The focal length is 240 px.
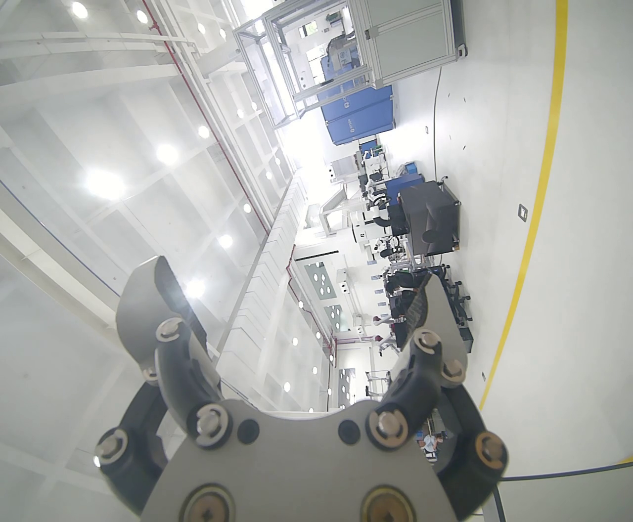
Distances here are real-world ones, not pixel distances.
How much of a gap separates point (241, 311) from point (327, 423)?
476.6 cm

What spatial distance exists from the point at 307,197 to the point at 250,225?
105.06 inches

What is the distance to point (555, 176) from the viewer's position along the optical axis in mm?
1128

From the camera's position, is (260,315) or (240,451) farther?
(260,315)

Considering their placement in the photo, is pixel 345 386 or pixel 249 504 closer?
pixel 249 504

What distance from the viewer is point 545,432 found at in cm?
155.0

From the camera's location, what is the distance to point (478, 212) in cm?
220.3

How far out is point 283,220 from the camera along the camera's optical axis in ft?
21.421

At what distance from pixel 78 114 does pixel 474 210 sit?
492.7cm

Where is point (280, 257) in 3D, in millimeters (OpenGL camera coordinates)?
(-629, 157, -6184)

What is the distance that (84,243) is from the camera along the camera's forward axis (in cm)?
265.8

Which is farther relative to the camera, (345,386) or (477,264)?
(345,386)

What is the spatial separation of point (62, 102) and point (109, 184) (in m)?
1.087

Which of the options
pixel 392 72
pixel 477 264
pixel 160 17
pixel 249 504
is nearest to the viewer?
pixel 249 504

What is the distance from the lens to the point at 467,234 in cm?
265.2

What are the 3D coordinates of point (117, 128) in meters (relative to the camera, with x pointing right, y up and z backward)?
(-2.816, 2.040, -3.383)

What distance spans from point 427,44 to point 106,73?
3926 mm

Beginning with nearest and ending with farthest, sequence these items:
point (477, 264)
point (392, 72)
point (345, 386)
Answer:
1. point (392, 72)
2. point (477, 264)
3. point (345, 386)

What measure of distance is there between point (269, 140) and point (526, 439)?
7997mm

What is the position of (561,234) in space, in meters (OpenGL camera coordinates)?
(1.360, 0.155, -1.159)

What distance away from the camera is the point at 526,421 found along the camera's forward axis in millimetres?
1858

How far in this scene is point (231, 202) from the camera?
5582mm

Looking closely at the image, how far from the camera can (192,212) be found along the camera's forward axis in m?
4.427
